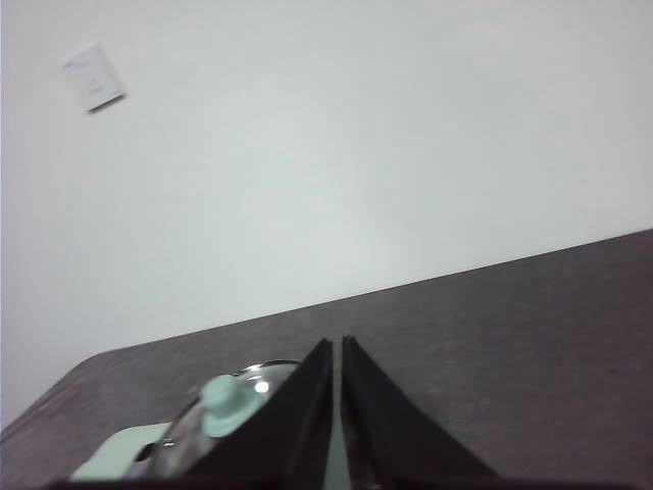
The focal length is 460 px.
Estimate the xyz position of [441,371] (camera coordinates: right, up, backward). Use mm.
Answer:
(130, -156, -562)

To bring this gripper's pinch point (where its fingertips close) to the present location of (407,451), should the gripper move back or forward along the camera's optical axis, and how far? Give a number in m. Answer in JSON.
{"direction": "back", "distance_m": 0.052}

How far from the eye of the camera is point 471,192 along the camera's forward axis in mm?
719

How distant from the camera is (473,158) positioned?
27.45 inches

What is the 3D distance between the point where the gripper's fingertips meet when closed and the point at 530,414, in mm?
407

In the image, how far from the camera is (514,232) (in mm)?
730

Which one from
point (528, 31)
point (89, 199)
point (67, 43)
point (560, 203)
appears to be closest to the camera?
point (528, 31)

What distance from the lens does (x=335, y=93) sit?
709mm

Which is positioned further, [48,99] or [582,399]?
[48,99]

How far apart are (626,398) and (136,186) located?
0.80 meters

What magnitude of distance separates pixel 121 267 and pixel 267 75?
0.50 m

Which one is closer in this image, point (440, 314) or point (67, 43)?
point (440, 314)

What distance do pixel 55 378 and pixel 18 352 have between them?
0.11m

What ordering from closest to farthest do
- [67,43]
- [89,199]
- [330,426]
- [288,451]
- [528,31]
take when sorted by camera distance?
[288,451]
[330,426]
[528,31]
[67,43]
[89,199]

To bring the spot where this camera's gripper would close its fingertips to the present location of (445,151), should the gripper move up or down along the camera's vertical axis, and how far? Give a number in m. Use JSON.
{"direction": "up", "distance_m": 0.170}

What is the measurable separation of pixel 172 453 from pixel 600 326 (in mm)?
470

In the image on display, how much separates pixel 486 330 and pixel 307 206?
1.172 ft

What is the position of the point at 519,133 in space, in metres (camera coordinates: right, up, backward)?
(0.268, 0.159, -0.668)

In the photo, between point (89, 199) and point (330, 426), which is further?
point (89, 199)

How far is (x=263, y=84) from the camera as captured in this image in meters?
0.73

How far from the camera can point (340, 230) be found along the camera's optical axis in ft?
2.62

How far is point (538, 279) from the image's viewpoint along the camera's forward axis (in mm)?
668

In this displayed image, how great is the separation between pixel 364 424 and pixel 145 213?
0.87 meters

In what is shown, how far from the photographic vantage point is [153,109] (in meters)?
0.78

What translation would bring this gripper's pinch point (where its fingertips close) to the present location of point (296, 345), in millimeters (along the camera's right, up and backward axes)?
(-64, -138, -632)

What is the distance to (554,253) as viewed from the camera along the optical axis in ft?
2.35

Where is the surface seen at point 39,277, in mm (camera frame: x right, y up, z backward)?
(-627, -72, -982)
